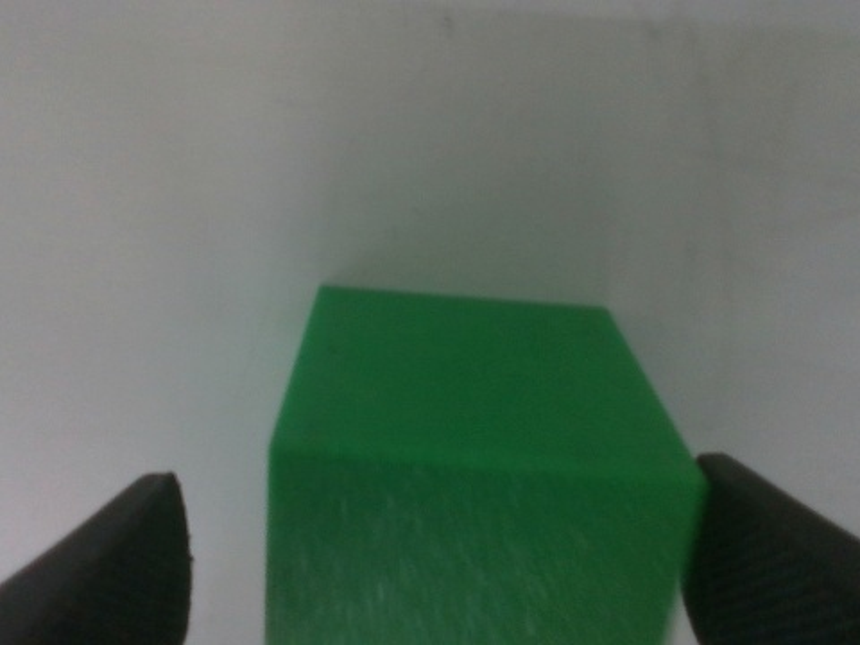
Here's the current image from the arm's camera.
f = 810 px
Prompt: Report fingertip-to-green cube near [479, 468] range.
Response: 2.7 cm.

